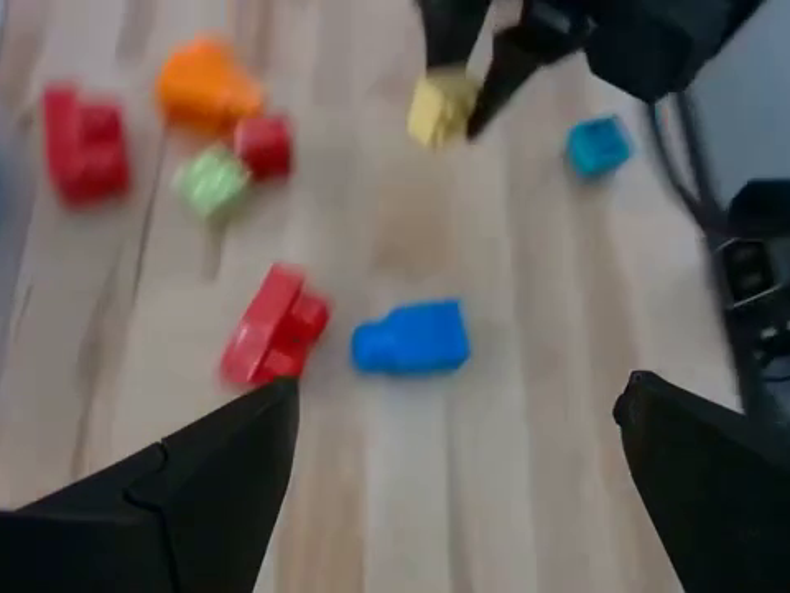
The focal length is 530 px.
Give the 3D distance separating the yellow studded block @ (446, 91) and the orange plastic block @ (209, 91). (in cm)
14.8 cm

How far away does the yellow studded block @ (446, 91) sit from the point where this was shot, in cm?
27.1 cm

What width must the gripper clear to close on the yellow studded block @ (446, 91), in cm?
3.0 cm

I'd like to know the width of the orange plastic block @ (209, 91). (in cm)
5.5 cm

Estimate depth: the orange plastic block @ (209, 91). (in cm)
31.8 cm

